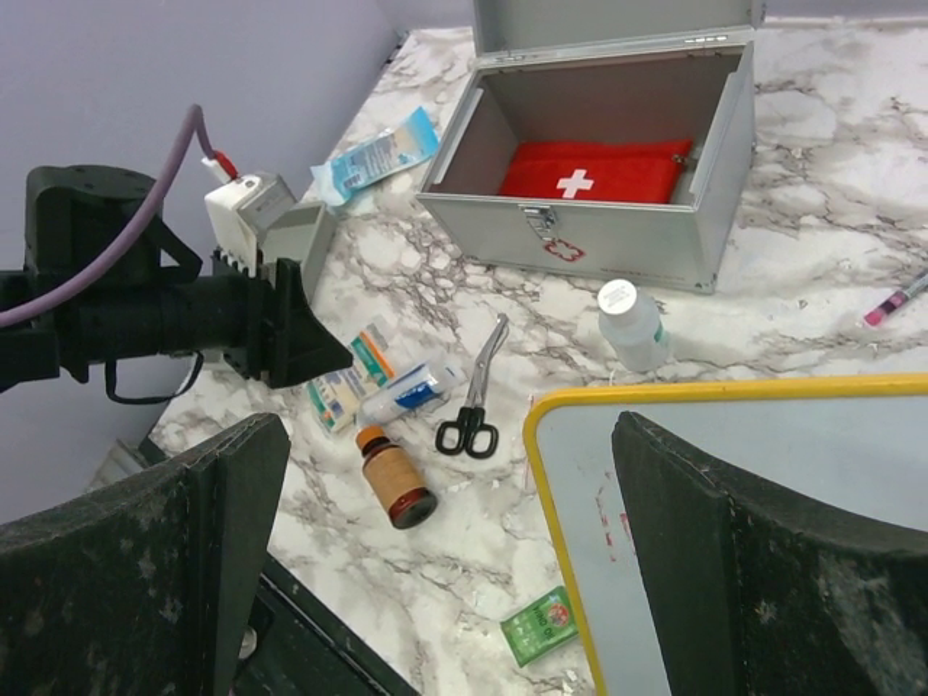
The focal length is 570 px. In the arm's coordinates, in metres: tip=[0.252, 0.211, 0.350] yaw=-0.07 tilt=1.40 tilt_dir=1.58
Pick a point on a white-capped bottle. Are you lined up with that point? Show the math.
White-capped bottle: pixel (630, 315)
Spot straight below the gripper: (599, 535)
Error right in the image ≈ 0.020 m
Error up in the image ≈ 0.167 m
Image right, in the arm's axes = (cos(yaw), sin(yaw)) = (cos(-0.07), sin(-0.07)) = (0.998, -0.070)
Image up, in the arm's axes = (-sin(yaw), cos(yaw)) = (0.070, 0.998)
Move = error right × image right + error up × image up = 0.020 × (0.998, -0.070) + 0.167 × (0.070, 0.998) = (0.032, 0.165) m
Target = tip + move = (0.252, 0.211) + (0.032, 0.165) = (0.284, 0.376) m
Distance to move = √(0.032² + 0.165²) = 0.168 m
Lined up (within 0.02 m)? 0.168 ≥ 0.02, so no
